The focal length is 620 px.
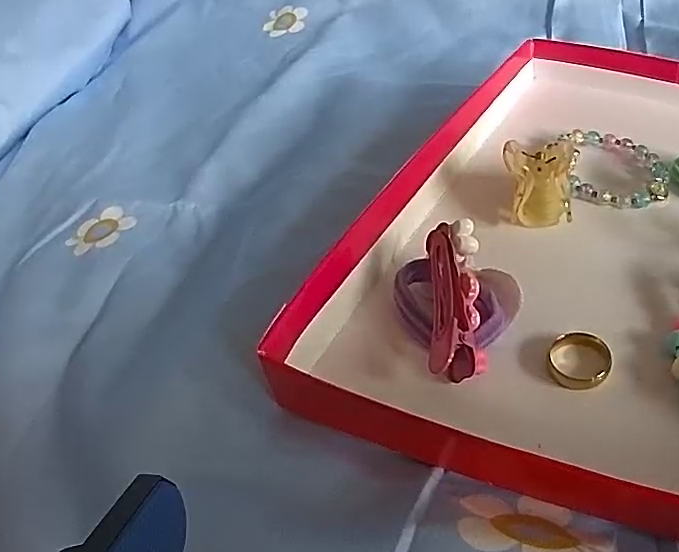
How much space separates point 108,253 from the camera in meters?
0.355

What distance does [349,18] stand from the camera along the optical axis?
55.0 cm

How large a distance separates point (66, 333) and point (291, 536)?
19.8 centimetres

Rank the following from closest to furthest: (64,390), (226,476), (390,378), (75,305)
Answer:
(226,476)
(390,378)
(64,390)
(75,305)

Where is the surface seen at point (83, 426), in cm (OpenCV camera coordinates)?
(-11.3, 6.3, 24.7)

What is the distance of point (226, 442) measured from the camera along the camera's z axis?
203 mm

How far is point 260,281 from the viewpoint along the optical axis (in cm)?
28.6

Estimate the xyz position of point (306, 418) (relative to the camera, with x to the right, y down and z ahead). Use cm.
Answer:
(-1.2, 4.7, 20.2)

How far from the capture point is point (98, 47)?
63.7 centimetres

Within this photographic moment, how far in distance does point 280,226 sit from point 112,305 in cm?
10.0

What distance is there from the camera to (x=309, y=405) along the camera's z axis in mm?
197

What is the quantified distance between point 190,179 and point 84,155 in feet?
0.475

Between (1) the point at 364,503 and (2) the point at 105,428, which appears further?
(2) the point at 105,428

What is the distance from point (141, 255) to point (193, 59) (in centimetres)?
31.3

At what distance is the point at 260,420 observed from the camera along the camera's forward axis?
207 millimetres

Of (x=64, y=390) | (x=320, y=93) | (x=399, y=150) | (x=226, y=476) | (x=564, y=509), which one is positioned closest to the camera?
(x=564, y=509)

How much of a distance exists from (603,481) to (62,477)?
0.207 m

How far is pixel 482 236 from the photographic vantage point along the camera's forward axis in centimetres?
26.3

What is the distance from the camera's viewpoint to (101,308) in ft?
1.031

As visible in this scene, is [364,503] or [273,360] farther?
[273,360]

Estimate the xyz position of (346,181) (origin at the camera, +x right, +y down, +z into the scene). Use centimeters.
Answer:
(0.3, -5.2, 33.8)

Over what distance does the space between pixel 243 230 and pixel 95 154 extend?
218 millimetres

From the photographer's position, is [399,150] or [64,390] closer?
[64,390]
